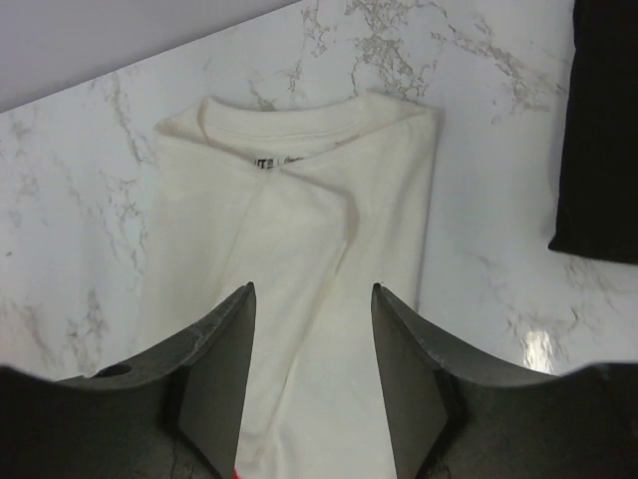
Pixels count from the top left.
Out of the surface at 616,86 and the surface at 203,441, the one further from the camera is the surface at 616,86.
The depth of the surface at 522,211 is 9.6 inches.
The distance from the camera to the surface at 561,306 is 9.2 inches.
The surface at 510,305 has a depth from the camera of 9.7 inches.
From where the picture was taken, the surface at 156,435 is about 2.3 inches away.
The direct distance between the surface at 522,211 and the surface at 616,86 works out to 3.2 inches.
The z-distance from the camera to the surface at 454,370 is 2.8 inches.
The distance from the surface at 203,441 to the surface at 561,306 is 9.0 inches.
